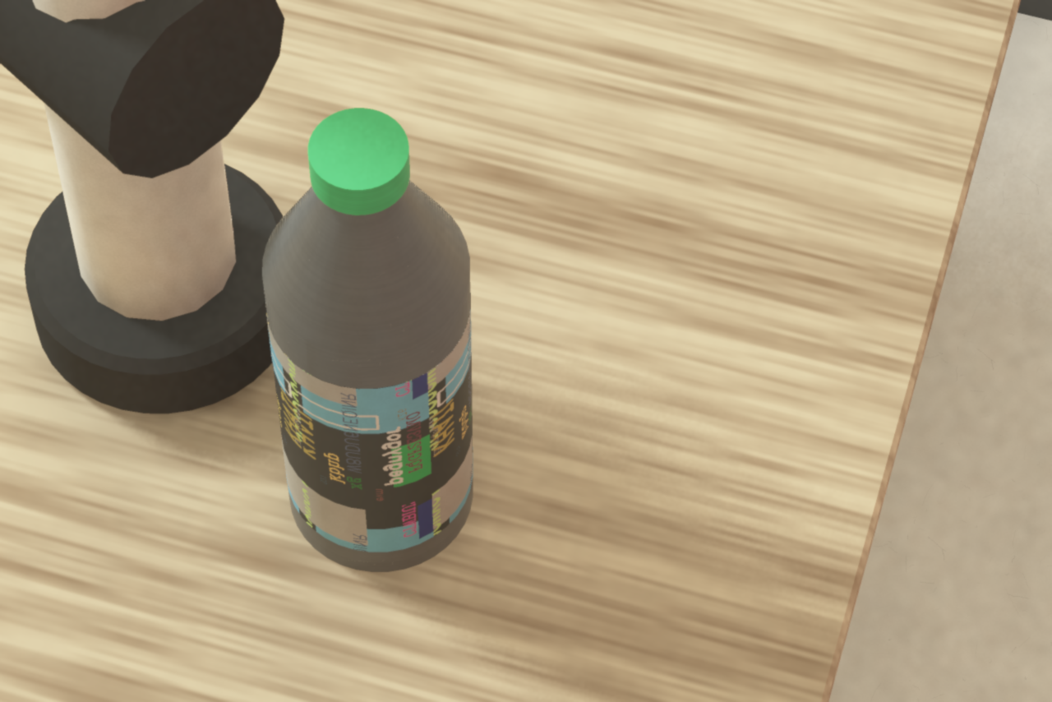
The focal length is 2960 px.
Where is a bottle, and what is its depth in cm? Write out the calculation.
Pixel: (371, 352)
Opposite edges: (270, 342), (471, 337)
Size in the image = sqrt((471 - 270)^2 + (342 - 337)^2) = 201 px
Actual size ≈ 6.4 cm
Distance from the camera = focal length * actual size / size in the image = 2960 * 6.4 / 201 = 94.2 cm
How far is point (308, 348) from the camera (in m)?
0.917
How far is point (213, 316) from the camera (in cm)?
104.6
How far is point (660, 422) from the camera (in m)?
1.066
